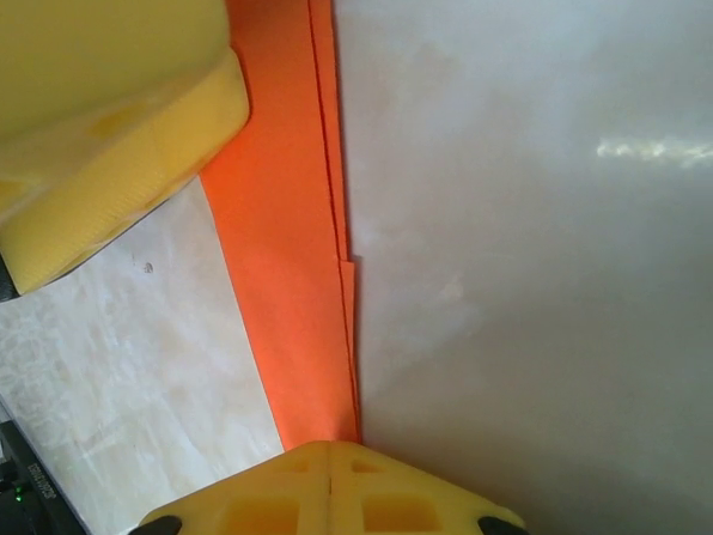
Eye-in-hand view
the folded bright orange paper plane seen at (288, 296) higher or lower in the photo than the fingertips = higher
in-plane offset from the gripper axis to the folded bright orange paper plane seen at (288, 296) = 0.9 cm to the left, 3.0 cm up
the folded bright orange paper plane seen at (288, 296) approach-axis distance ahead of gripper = 1.5 cm
